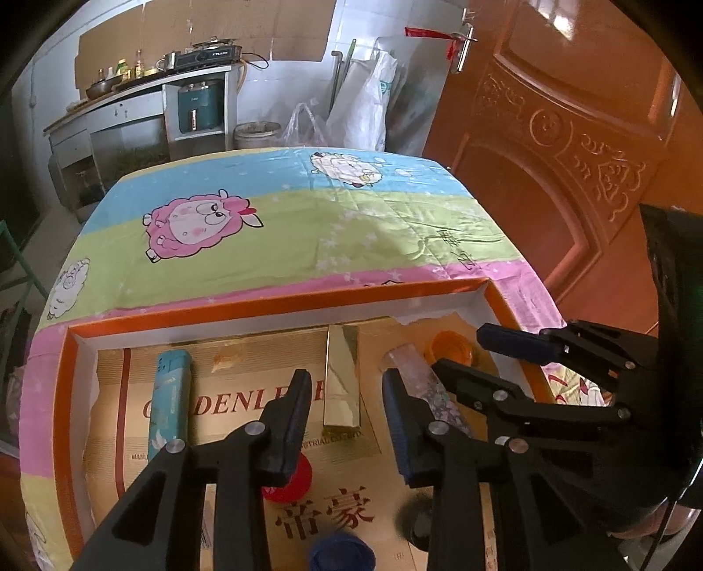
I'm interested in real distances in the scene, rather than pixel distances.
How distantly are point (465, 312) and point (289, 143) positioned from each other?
3.309 ft

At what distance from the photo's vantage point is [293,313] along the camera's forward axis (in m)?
0.15

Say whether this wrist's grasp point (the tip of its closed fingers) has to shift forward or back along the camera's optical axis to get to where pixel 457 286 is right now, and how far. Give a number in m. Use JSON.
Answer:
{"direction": "forward", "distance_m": 0.047}

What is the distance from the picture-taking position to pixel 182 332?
138mm

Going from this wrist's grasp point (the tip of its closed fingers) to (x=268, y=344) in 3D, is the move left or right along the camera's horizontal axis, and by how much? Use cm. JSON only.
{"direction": "left", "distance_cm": 4.8}

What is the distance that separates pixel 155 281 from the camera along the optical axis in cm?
17.2

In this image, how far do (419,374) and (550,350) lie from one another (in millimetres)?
82

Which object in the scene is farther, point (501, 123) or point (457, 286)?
point (501, 123)

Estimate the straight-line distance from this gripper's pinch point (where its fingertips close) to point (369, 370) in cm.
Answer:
3.0

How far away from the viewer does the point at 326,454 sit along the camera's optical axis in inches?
4.85

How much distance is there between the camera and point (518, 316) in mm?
215

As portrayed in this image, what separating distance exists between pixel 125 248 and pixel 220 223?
0.10 metres

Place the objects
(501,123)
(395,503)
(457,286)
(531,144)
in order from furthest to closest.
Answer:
(501,123) → (531,144) → (457,286) → (395,503)

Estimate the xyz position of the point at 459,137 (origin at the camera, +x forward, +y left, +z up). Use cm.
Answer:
(61.8, -31.9, 48.9)

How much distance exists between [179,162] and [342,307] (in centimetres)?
34.9

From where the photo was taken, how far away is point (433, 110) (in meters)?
0.97

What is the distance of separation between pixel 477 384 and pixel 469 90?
2.631ft

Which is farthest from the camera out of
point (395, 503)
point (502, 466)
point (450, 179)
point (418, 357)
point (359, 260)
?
point (450, 179)

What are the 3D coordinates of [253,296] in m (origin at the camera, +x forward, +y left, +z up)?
(0.179, 0.066, 0.008)

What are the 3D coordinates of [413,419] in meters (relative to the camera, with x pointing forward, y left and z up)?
(0.085, -0.022, -0.038)

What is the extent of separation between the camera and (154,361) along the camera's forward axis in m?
0.13

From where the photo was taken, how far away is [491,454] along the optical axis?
66mm

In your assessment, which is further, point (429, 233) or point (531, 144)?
point (531, 144)

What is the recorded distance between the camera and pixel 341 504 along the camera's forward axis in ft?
0.35

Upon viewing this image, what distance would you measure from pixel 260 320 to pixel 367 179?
24.3cm

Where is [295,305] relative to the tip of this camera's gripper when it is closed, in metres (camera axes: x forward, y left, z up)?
(0.018, 0.030, 0.036)

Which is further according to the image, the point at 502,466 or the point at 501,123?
the point at 501,123
